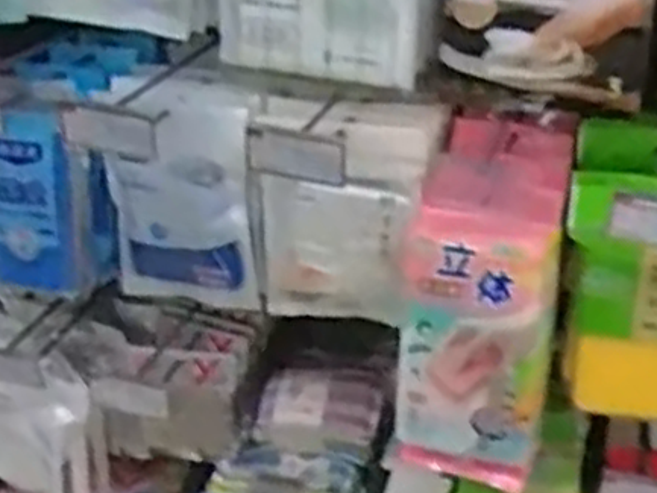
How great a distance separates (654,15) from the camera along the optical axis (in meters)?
0.73

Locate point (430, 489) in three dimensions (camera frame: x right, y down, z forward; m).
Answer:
(0.105, 0.247, 1.011)

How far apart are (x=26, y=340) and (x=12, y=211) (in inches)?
6.04

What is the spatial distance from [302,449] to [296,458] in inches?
0.44

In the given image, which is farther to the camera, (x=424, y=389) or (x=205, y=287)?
(x=205, y=287)

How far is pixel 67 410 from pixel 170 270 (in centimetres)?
15.9

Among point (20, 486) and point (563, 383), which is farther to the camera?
point (20, 486)

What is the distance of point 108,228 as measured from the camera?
957mm

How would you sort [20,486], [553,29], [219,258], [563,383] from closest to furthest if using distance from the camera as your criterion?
1. [553,29]
2. [563,383]
3. [219,258]
4. [20,486]

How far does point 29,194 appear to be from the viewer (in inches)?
35.80

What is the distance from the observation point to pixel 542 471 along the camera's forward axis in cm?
85.5

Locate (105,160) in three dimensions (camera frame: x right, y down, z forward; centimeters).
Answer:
(-19.7, -7.8, 90.1)

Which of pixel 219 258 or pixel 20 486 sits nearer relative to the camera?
pixel 219 258

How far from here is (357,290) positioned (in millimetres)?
937

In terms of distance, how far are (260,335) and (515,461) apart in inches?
12.88

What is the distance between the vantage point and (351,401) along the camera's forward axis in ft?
3.52

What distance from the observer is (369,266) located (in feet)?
2.97

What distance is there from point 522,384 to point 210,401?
376mm

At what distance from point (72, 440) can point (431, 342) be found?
15.42 inches

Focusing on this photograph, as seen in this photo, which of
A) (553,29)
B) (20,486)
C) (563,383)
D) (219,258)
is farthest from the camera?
(20,486)

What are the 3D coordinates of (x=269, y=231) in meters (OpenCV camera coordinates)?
(-0.054, -0.015, 0.922)

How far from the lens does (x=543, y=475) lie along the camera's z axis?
2.806ft

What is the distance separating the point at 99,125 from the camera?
0.78m
